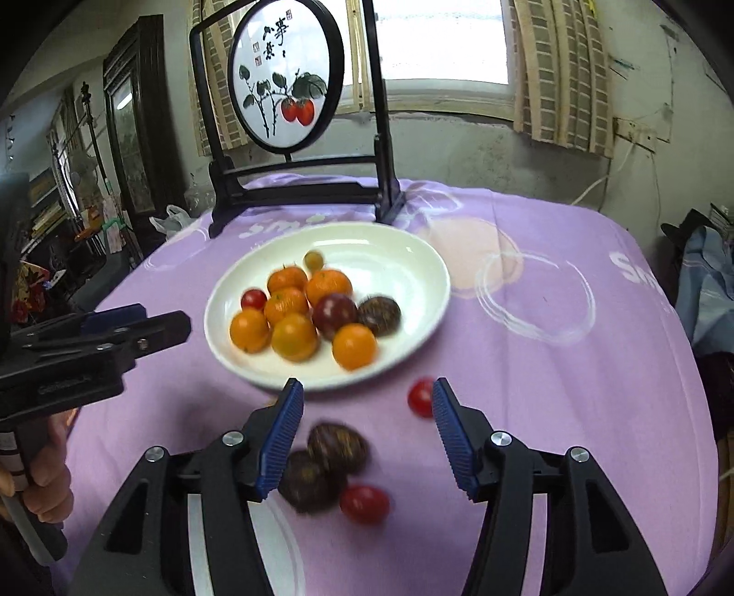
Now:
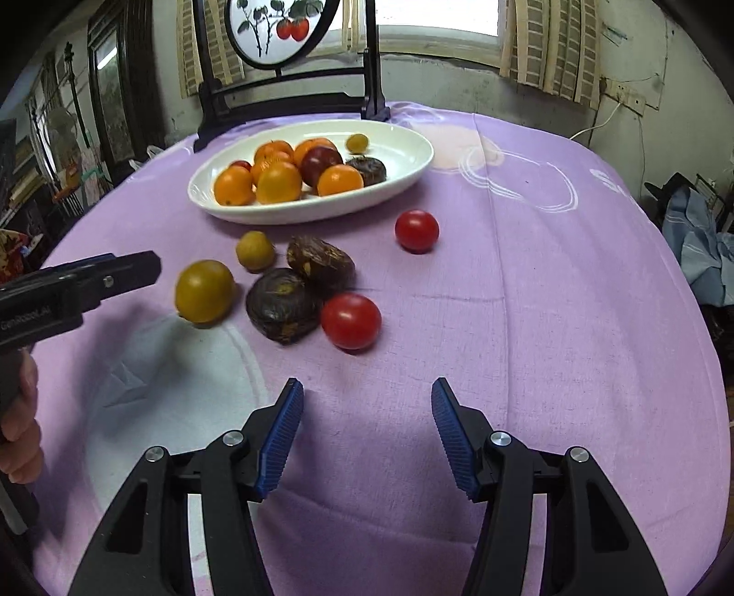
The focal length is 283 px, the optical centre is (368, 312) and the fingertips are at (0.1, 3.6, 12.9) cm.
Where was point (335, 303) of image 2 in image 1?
[351, 493]
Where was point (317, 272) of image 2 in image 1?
[334, 465]
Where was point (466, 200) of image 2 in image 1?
[480, 340]
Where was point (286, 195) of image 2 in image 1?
[302, 351]
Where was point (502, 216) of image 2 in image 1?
[515, 366]
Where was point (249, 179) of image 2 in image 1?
[264, 320]
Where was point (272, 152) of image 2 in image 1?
[285, 286]
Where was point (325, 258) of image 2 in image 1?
[341, 457]
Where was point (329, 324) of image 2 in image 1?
[345, 510]
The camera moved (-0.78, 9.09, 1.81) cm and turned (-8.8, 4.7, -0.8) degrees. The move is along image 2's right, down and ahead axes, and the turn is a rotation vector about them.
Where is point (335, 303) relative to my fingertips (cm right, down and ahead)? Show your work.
Match in image 1: (351, 493)
Lens distortion: too large to triangulate
Estimated depth ≈ 14.0 cm
Right of the camera = (x - centre x) × depth / focal length = (335 - 368) × 14.0 / 283 = -1.6 cm
Down from the camera = (y - centre y) × depth / focal length = (303 - 312) × 14.0 / 283 = -0.4 cm
From the fingertips = (right, down, depth) - fingertips = (-1.6, -0.4, 14.0) - (0.1, 3.6, 12.9) = (-1.7, -4.0, 1.1) cm
If I closed now, would that point be between the fingertips? no
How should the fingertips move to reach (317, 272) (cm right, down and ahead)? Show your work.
Match in image 1: (334, 465)
Lens distortion: too large to triangulate
Estimated depth ≈ 14.6 cm
Right of the camera = (x - centre x) × depth / focal length = (317 - 368) × 14.6 / 283 = -2.6 cm
Down from the camera = (y - centre y) × depth / focal length = (272 - 312) × 14.6 / 283 = -2.1 cm
From the fingertips = (right, down, depth) - fingertips = (-2.6, -2.1, 14.6) - (0.1, 3.6, 12.9) = (-2.7, -5.7, 1.7) cm
If I closed now, would that point be between the fingertips? no
